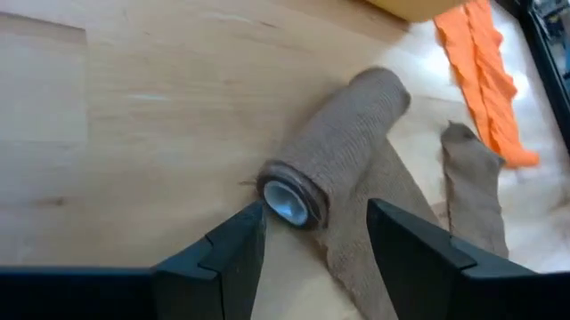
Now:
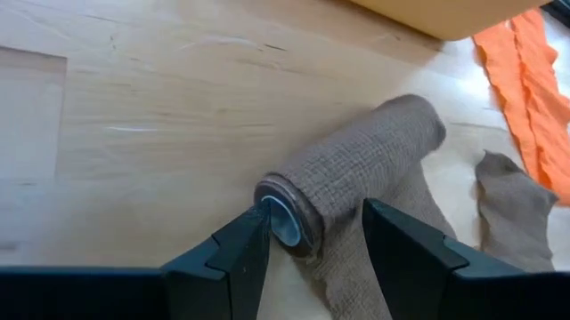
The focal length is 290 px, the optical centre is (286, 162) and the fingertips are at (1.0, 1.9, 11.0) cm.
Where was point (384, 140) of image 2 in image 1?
[363, 114]
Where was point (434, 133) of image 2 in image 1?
[401, 102]
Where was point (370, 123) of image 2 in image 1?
[350, 99]
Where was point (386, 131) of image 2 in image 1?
[364, 105]
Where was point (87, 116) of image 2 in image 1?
[110, 84]
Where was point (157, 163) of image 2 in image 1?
[175, 129]
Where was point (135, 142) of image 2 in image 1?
[155, 110]
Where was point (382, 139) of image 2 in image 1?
[361, 113]
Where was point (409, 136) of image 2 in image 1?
[382, 107]
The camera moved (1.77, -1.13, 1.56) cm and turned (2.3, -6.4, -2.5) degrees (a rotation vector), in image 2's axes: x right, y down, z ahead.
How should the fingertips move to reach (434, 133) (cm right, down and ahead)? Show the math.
Same point in image 1: (401, 102)
Lens distortion: small
Without the rotation = (401, 102) rotated by (-2.3, 6.4, 2.5) degrees = (442, 117)
Parallax in y = 117 - 133 = -16 px
Pixels from centre = 117 - 162 = -45 px
Depth = (focal length × move down - pixels from centre × move ahead) / parallax = (290 × (-1.13) - (-45) × 1.56) / (-16) = (-327.7 - (-70.2)) / (-16) = -257.5 / (-16) = 16.1 cm
Right of the camera = (x - centre x) × depth / focal length = (434 - 286) × 16.1 / 290 = 8.2 cm
Down from the camera = (y - centre y) × depth / focal length = (133 - 162) × 16.1 / 290 = -1.6 cm
Offset = (right, down, depth) - fingertips = (8.2, -1.6, 16.1) - (1.0, 1.9, 11.0) = (7.2, -3.5, 5.1) cm
If I closed now, would that point be between the fingertips? no
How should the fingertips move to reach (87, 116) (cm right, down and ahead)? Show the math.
Same point in image 1: (110, 84)
Lens distortion: small
Without the rotation = (110, 84) rotated by (-2.3, 6.4, 2.5) degrees = (156, 94)
Parallax in x = 156 - 87 = 69 px
Pixels from centre = 156 - 286 = -130 px
Depth = (focal length × move right - pixels from centre × move ahead) / parallax = (290 × 1.77 - (-130) × 1.56) / 69 = (513.3 - (-202.8)) / 69 = 716.1 / 69 = 10.4 cm
Right of the camera = (x - centre x) × depth / focal length = (87 - 286) × 10.4 / 290 = -7.1 cm
Down from the camera = (y - centre y) × depth / focal length = (116 - 162) × 10.4 / 290 = -1.6 cm
Offset = (right, down, depth) - fingertips = (-7.1, -1.6, 10.4) - (1.0, 1.9, 11.0) = (-8.1, -3.5, -0.6) cm
If I closed now, would that point be between the fingertips? no
